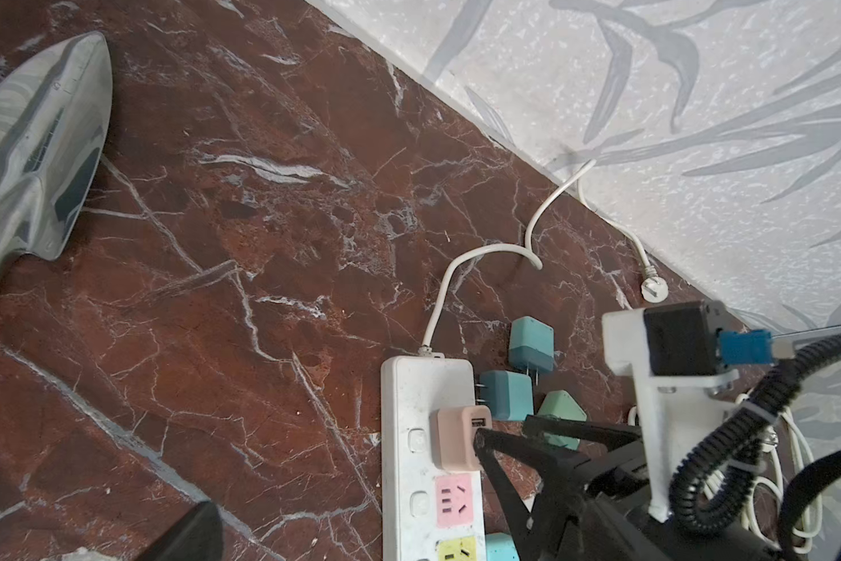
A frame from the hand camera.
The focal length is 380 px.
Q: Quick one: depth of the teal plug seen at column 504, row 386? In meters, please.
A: 0.355
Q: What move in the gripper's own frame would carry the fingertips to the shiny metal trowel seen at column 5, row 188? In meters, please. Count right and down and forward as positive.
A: (-0.238, -0.042, 0.173)
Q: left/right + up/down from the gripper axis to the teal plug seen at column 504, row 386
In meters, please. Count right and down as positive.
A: (0.095, 0.135)
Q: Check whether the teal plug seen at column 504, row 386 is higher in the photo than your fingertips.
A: yes
